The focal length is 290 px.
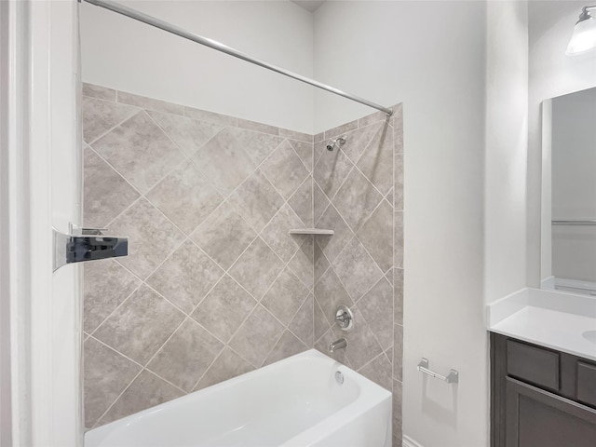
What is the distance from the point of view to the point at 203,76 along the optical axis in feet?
5.45

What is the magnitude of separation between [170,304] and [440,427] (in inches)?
58.1

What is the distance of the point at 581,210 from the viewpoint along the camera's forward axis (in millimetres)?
1402

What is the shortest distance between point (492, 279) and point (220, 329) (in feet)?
4.68

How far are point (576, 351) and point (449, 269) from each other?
0.49 meters

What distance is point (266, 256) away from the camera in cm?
187

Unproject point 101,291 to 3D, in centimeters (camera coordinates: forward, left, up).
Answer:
(136, 92, -32)

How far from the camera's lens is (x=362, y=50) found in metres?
1.79

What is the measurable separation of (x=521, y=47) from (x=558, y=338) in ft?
4.57

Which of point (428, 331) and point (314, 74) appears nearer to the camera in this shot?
point (428, 331)

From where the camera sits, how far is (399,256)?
5.12 feet

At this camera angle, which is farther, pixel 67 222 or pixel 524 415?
pixel 524 415

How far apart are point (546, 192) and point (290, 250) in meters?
1.47

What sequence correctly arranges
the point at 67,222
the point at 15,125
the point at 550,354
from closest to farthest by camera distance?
the point at 15,125 → the point at 67,222 → the point at 550,354

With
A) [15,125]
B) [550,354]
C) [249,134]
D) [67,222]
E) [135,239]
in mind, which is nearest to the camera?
[15,125]

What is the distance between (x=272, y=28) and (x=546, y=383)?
2368mm

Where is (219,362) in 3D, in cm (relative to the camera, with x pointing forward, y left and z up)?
(169, 46, -82)

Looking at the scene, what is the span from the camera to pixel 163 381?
1.52 metres

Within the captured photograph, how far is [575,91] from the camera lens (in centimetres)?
139

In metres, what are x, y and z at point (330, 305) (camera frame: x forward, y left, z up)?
(1.98, -0.22, -0.56)

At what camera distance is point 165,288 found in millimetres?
1520

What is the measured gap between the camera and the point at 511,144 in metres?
1.42
